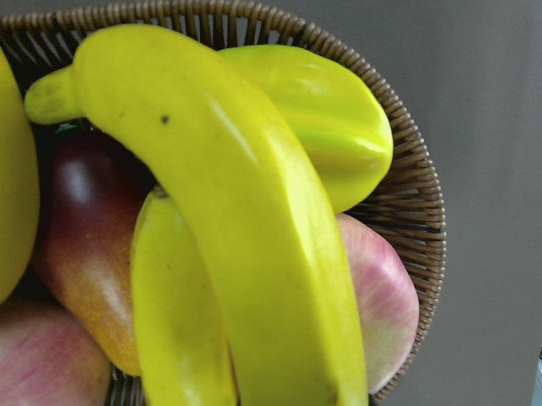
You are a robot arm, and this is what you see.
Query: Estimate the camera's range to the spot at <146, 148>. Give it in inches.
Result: 3.9 in.
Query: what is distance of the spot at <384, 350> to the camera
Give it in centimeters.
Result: 15.8 cm.
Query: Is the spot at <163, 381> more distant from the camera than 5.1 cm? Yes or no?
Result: Yes.
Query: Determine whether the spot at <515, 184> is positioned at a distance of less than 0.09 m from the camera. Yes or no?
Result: No.
